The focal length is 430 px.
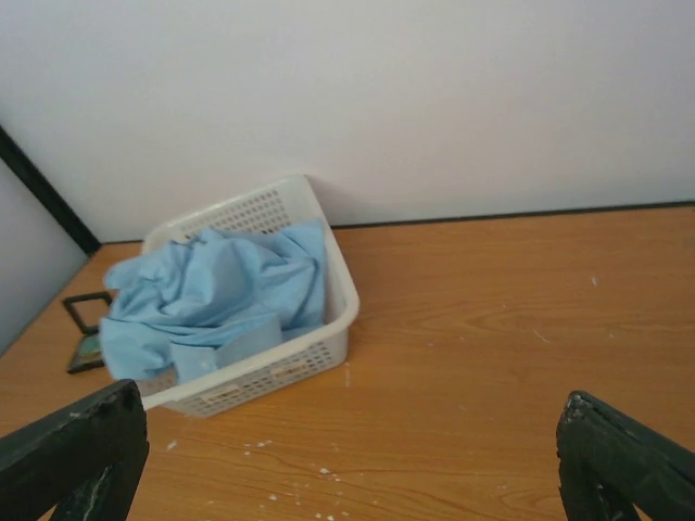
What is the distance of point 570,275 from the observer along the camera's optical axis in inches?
20.11

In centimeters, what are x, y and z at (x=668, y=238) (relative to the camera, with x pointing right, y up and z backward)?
(39.3, 2.5, -51.4)

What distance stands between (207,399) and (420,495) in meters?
0.24

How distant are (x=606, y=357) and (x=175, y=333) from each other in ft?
1.44

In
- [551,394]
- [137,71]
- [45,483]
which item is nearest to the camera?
[45,483]

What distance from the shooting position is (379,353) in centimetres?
50.0

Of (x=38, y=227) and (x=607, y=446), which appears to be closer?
(x=607, y=446)

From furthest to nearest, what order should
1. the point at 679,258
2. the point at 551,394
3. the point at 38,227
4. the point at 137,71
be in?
the point at 38,227 > the point at 137,71 > the point at 679,258 > the point at 551,394

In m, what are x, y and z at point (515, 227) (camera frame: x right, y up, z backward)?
(0.237, 0.044, -0.598)

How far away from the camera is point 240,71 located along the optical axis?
0.58 m

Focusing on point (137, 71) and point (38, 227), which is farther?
point (38, 227)

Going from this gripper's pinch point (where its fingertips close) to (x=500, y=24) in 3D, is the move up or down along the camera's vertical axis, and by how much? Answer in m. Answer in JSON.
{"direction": "up", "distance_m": 0.297}

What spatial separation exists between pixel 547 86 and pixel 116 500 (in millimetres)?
575

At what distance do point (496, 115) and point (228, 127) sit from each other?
39.1cm

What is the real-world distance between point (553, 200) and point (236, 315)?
472mm

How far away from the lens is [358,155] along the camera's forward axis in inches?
25.10

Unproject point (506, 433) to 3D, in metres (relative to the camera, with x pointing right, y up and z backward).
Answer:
(0.150, -0.165, -0.396)

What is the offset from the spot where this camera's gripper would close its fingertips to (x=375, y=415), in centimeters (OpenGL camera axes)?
(2.8, -13.2, -34.9)

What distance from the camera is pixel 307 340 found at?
1.351 feet

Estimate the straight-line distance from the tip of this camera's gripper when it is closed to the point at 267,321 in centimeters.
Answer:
34.4

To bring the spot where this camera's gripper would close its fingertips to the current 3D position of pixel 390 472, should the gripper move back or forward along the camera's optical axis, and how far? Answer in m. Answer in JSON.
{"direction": "forward", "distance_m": 0.303}

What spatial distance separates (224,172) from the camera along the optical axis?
2.358 ft

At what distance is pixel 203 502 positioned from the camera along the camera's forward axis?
0.42 meters

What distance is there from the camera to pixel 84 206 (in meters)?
0.87

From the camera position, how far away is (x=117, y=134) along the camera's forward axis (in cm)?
70.9

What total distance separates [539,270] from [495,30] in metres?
0.29

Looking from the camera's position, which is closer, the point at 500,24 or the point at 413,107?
the point at 500,24
